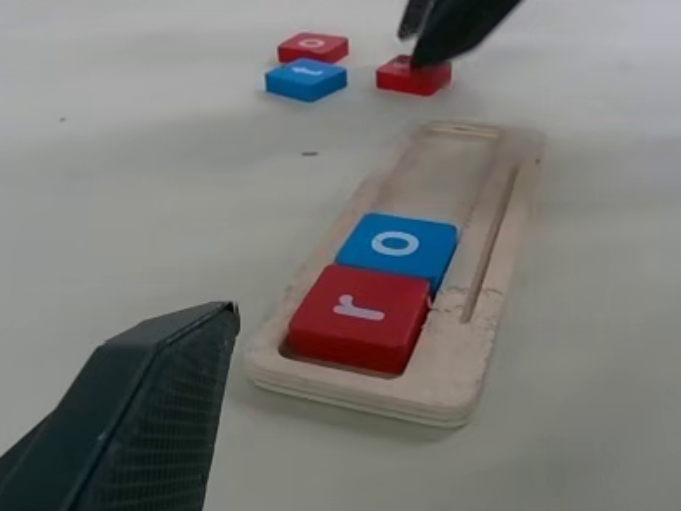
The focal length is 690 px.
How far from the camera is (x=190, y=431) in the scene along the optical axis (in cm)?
8.4

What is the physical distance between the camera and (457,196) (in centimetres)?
26.9

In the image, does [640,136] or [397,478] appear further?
[640,136]

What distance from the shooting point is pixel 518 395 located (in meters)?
0.181

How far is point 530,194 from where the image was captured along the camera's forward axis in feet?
0.886

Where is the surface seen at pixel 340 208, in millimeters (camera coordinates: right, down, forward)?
(1, -18, 270)

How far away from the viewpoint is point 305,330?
18.4cm

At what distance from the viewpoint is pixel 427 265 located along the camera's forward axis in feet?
0.680

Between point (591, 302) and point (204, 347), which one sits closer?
point (204, 347)

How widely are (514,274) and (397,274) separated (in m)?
0.049

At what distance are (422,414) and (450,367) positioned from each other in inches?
0.61

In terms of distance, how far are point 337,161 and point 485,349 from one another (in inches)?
5.78

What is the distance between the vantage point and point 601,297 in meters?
0.215

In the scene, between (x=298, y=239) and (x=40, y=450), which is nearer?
(x=40, y=450)

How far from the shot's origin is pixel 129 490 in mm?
67

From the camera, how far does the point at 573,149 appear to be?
0.311 meters

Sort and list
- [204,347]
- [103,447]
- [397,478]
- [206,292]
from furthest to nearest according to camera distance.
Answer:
[206,292]
[397,478]
[204,347]
[103,447]

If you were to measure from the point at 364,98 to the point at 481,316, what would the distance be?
203mm

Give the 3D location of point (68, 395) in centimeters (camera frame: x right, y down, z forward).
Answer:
(-2.7, 1.4, 7.1)

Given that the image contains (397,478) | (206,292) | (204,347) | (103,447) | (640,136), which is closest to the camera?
(103,447)

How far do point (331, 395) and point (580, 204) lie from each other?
14.4cm

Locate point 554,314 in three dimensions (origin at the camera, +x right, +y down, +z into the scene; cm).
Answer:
(6.8, 1.9, 21.0)

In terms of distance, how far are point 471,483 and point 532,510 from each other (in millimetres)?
15
